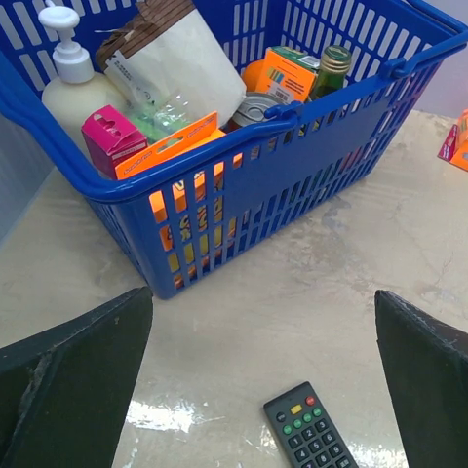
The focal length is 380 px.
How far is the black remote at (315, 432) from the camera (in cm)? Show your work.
True span ≈ 4.4 cm
Opposite edges: (285, 450), (332, 423)
Apparent span = √((332 - 285)² + (450 - 423)²) = 54 px
Depth = focal length × true span / apparent span = 380 × 4.4 / 54 = 31.0 cm
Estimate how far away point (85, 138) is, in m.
0.282
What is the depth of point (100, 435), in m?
0.107
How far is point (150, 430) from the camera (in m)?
0.313
